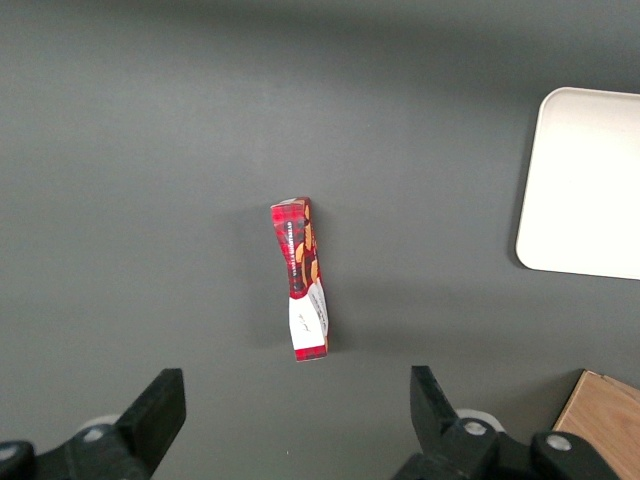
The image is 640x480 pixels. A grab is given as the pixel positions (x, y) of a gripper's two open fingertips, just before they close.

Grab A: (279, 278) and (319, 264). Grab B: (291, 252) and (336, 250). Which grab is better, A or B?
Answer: A

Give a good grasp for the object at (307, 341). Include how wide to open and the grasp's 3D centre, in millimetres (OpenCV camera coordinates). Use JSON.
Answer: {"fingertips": [[275, 285], [325, 278]], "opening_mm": 68, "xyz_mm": [-29, 49, 516]}

